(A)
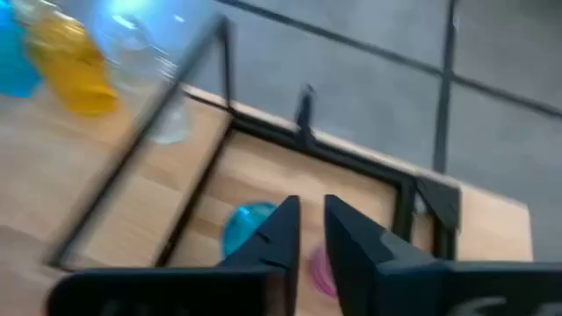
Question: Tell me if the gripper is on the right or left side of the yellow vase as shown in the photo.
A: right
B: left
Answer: A

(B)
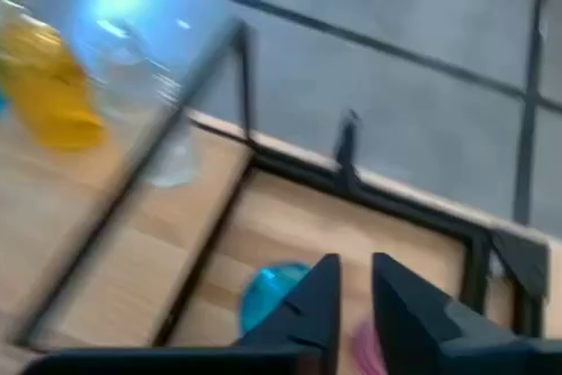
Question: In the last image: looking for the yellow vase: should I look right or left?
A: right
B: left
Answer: B

